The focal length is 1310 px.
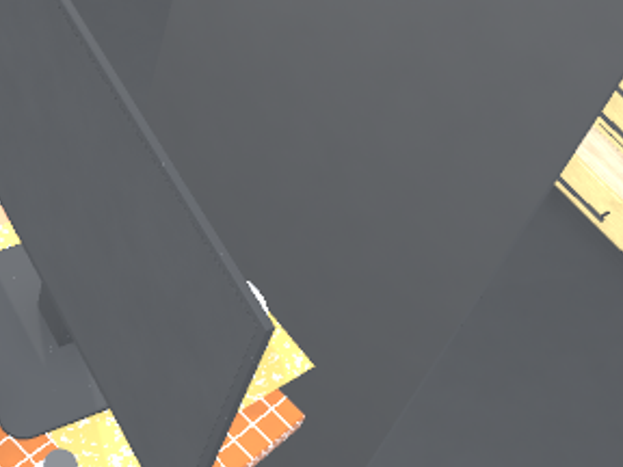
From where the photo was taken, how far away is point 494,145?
1.52 metres

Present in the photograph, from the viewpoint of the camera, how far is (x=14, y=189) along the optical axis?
1309 millimetres

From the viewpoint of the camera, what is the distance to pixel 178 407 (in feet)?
3.63

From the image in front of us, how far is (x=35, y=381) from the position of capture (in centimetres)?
133.1

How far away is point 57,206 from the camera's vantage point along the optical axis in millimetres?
1218

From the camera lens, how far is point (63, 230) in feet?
4.01

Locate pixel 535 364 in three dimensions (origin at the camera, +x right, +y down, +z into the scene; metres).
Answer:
(0.459, 0.269, 2.734)

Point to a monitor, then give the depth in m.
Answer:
[85,221], 1.168 m

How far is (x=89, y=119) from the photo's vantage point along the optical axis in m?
1.09

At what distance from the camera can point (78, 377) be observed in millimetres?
1348

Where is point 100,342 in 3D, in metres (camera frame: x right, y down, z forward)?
(-0.198, 0.102, 1.223)
